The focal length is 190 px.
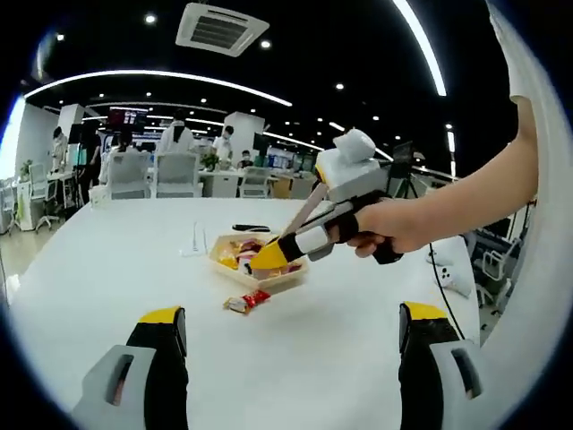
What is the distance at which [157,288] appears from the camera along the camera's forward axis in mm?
243

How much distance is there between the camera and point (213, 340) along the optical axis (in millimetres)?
188

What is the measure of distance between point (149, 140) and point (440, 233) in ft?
25.63

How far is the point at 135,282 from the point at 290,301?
27.7 centimetres

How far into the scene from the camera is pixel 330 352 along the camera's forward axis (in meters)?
0.20

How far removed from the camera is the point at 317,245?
191 mm

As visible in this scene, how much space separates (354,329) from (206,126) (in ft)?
23.03

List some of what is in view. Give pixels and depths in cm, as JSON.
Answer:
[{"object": "snack", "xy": [246, 302], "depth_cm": 26.4}]

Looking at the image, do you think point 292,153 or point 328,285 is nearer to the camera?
point 328,285

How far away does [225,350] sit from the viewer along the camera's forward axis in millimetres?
178

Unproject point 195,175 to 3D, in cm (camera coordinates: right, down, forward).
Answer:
(-88.3, -41.7, 159.7)

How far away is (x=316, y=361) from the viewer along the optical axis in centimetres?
18.3

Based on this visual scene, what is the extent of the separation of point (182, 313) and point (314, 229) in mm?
141

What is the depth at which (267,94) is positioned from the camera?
3.40m

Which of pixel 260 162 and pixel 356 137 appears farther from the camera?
pixel 260 162

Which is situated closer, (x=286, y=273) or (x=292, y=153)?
(x=286, y=273)

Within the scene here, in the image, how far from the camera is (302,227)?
22.5cm

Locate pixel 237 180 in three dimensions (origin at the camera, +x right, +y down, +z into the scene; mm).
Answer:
(-820, -615, 2881)
